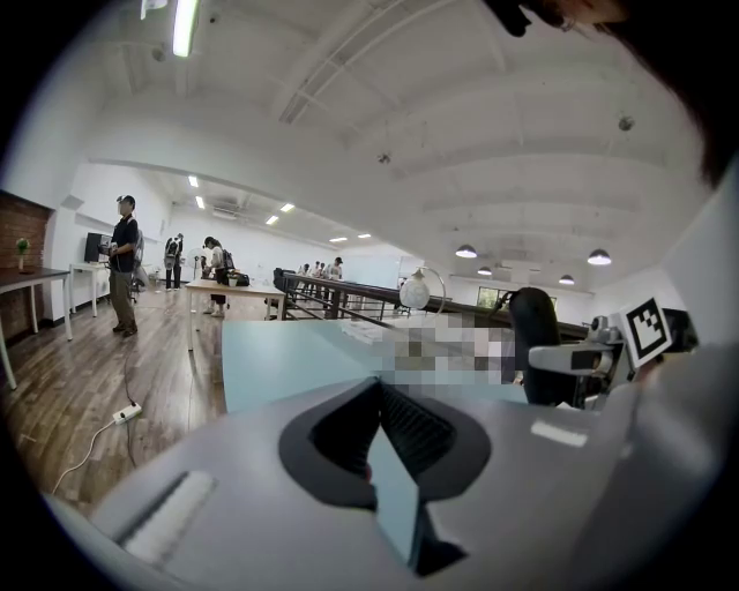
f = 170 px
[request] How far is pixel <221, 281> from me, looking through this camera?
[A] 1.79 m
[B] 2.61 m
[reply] [A] 1.79 m
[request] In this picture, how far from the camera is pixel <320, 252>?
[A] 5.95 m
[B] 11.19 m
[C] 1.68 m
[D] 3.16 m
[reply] [A] 5.95 m
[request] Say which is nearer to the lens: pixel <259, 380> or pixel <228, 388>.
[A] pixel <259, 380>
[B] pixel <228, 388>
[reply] [B] pixel <228, 388>
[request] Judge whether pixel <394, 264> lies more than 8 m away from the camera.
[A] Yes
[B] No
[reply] [B] No
